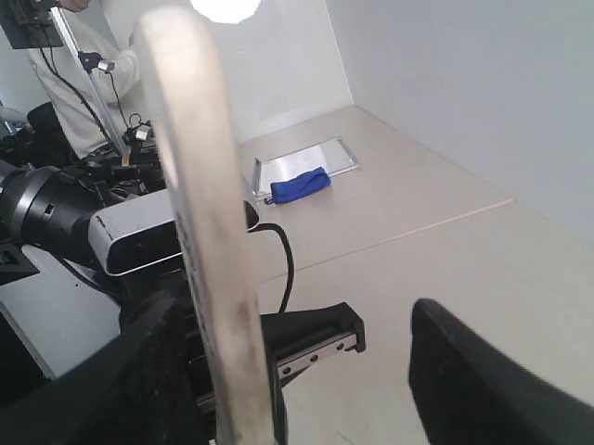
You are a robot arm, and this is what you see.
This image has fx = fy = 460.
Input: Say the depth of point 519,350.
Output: 469 millimetres
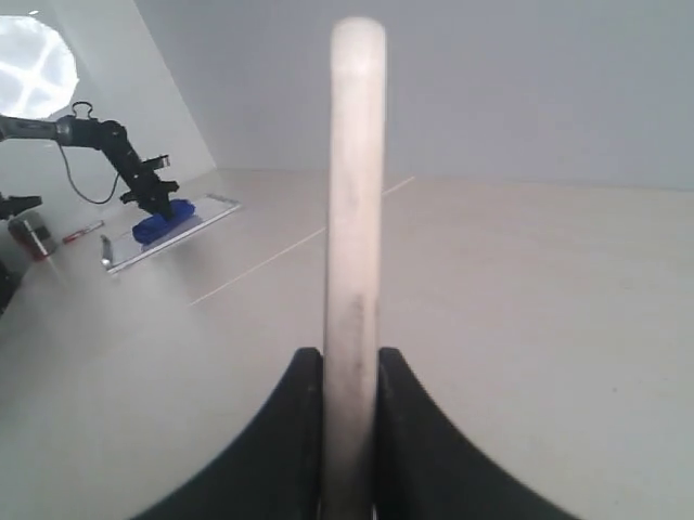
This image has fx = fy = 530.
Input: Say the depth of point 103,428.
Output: 488 millimetres
